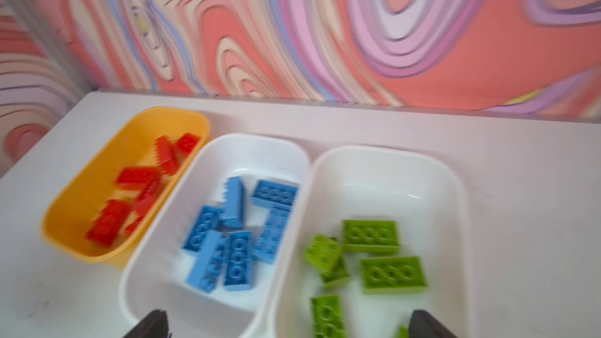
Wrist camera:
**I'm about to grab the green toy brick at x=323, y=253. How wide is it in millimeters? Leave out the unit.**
33

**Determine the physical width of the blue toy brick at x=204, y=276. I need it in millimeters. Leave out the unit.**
33

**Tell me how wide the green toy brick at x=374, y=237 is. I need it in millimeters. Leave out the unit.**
37

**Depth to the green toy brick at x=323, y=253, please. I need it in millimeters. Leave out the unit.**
278

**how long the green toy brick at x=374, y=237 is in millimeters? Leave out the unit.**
61

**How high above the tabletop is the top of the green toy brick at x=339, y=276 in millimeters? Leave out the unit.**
26

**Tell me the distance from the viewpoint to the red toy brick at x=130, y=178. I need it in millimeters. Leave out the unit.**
423

